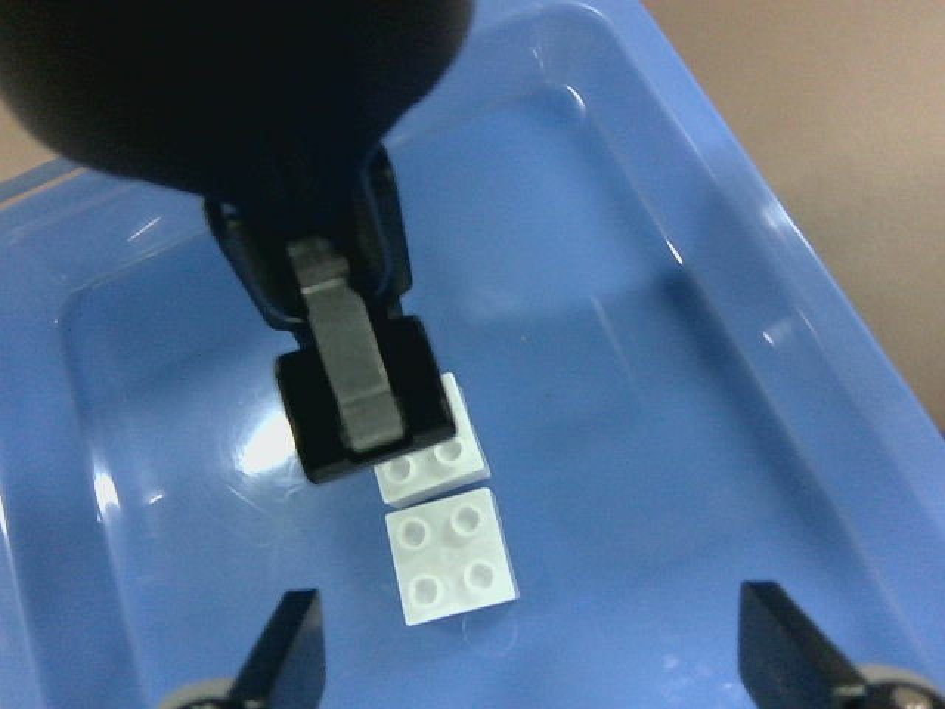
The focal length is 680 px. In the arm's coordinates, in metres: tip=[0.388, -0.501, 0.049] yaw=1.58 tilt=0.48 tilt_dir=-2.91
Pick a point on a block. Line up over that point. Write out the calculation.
Block: pixel (448, 542)
Spot straight below the gripper: (536, 609)
Offset right in the image ≈ -0.023 m
Offset up in the image ≈ 0.017 m
Image right, in the arm's axes = (cos(yaw), sin(yaw)) = (cos(1.58), sin(1.58)) = (-0.009, 1.000)
Image up, in the arm's axes = (-sin(yaw), cos(yaw)) = (-1.000, -0.009)
Move = offset right × image right + offset up × image up = -0.023 × (-0.009, 1.000) + 0.017 × (-1.000, -0.009) = (-0.017, -0.023) m
Target = tip + move = (0.388, -0.501) + (-0.017, -0.023) = (0.371, -0.524) m
Distance to move = √((-0.017)² + (-0.023)²) = 0.029 m
Lined up before the move (within 0.02 m)? 0.029 ≥ 0.02, so no
